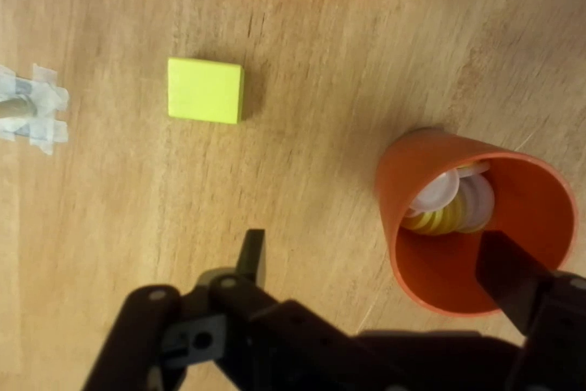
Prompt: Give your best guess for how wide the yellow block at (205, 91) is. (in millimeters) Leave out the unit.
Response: 36

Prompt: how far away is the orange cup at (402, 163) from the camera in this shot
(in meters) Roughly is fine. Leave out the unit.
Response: 0.19

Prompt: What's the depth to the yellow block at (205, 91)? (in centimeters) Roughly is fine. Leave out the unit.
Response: 19

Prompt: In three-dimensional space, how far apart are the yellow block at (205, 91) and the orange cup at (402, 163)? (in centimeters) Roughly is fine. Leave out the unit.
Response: 10

